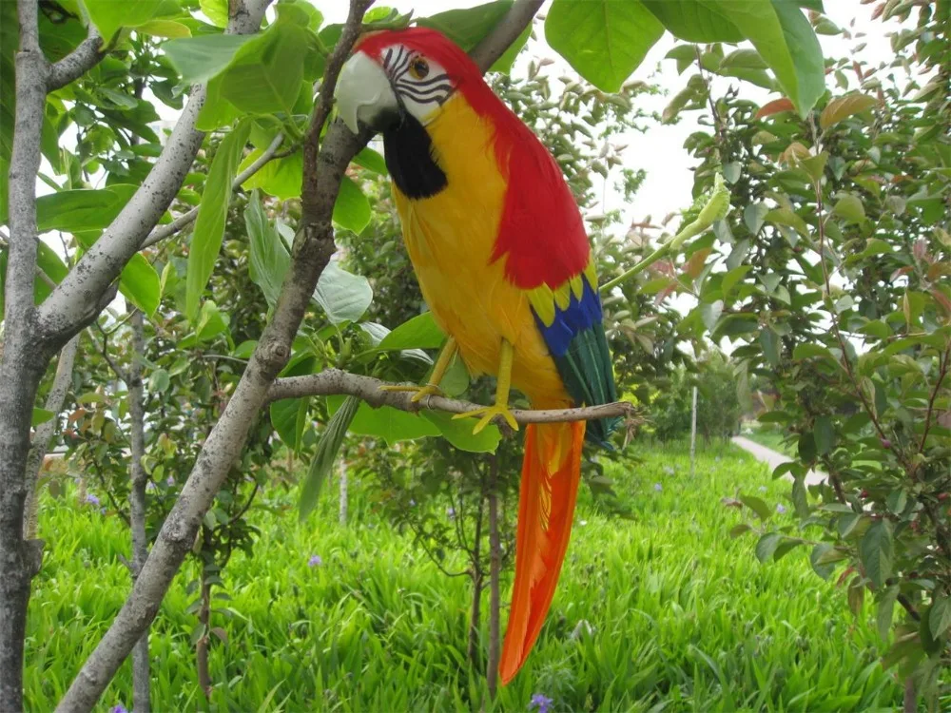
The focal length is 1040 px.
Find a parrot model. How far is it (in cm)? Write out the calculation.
Position in the image: (493, 275)
Opposite edges: (421, 28), (521, 664)
Apparent size = √((521 − 421)² + (664 − 28)²) = 644 px
Physical size ≈ 48.0 cm
Distance from the camera = focal length × physical size ÷ apparent size = 1040 × 48.0 ÷ 644 = 77.5 cm
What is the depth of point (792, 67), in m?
0.570
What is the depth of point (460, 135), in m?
0.728
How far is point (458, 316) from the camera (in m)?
0.790
